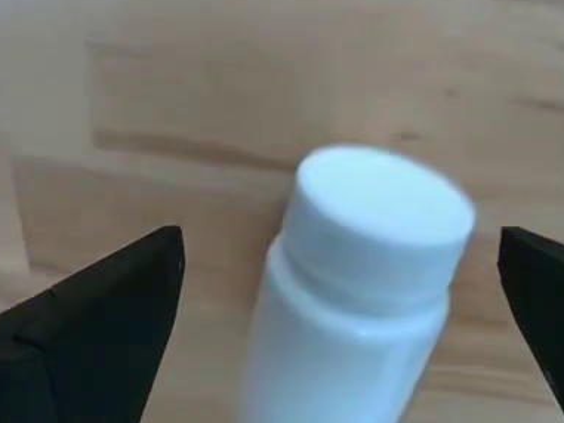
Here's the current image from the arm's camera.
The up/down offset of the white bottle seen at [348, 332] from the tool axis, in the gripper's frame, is 0.6 in down.
